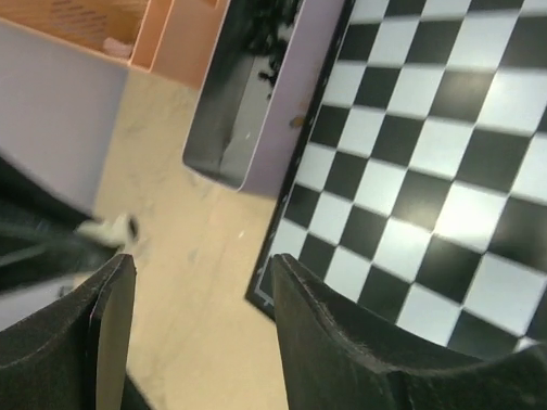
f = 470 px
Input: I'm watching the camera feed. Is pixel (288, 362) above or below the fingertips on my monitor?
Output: below
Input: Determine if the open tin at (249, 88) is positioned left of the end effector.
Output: nope
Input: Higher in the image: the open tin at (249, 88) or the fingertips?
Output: the open tin at (249, 88)
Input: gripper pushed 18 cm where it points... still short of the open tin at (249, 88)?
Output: yep
